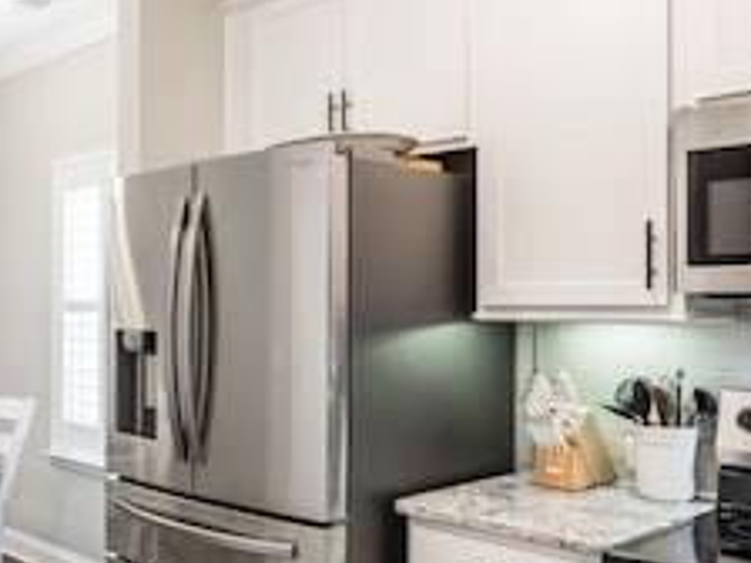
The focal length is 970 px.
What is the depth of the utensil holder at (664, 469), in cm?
238.5
